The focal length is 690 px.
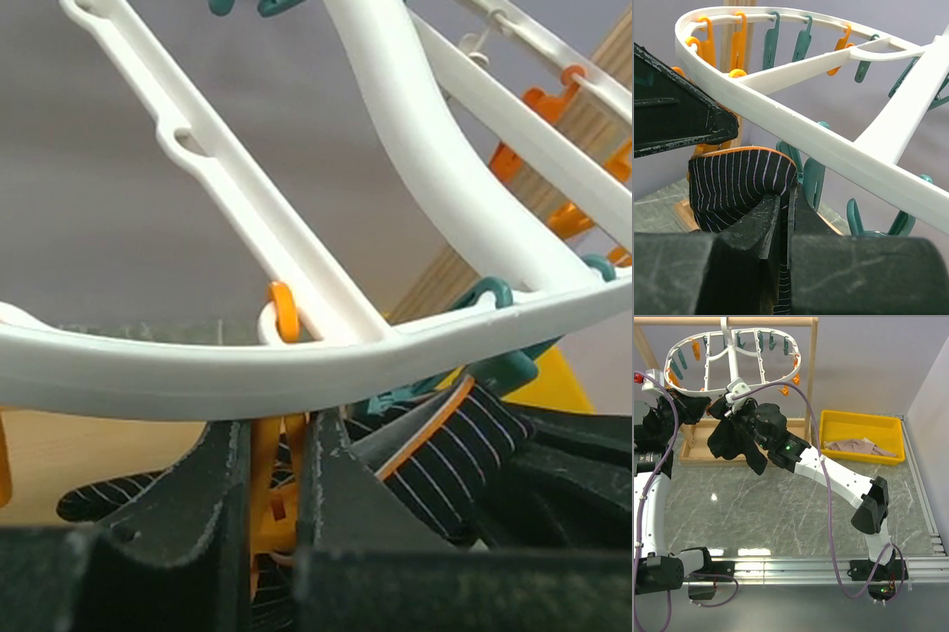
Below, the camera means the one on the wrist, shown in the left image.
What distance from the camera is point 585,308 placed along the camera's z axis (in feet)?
0.607

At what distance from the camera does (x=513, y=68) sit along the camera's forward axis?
639 mm

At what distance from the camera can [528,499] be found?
0.567ft

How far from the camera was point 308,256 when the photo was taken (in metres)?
0.144

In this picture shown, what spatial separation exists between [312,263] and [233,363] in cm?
3.7

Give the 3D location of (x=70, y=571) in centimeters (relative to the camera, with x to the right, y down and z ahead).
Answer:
(-1.3, 1.3, 3.5)

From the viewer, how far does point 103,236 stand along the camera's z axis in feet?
2.045

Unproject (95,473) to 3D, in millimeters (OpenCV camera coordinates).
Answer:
(-190, 136, 588)

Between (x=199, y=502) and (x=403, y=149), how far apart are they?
0.478 feet

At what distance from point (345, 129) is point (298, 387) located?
21.90 inches

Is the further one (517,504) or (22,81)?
(22,81)

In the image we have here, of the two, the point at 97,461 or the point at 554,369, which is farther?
the point at 554,369

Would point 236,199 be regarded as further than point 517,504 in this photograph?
No

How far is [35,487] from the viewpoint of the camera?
0.556m

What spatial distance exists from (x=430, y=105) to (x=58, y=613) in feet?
0.635

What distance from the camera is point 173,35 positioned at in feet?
1.658

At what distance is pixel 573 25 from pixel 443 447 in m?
0.593

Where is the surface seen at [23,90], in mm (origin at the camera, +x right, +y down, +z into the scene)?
(-209, -161, 490)

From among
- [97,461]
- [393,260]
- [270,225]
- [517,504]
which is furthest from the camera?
[393,260]

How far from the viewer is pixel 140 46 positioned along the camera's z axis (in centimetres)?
17.0

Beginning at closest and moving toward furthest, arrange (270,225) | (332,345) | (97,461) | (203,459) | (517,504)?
(203,459), (332,345), (270,225), (517,504), (97,461)

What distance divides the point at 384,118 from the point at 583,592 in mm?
193

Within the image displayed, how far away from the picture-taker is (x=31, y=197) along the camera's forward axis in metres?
0.558
